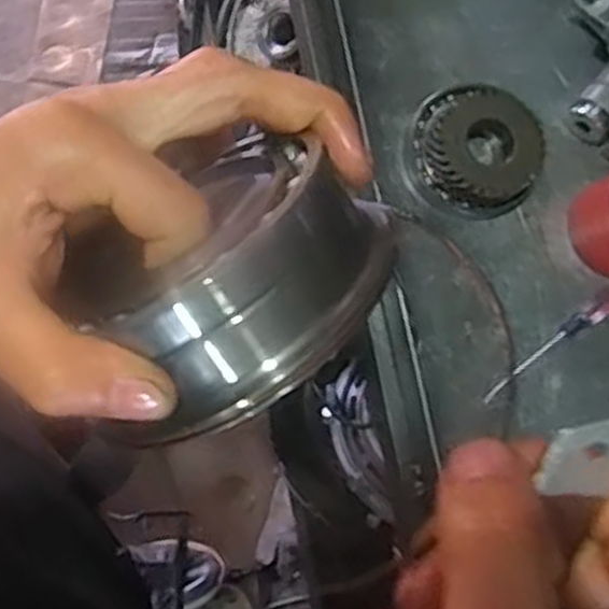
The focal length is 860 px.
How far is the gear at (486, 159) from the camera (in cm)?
52.5
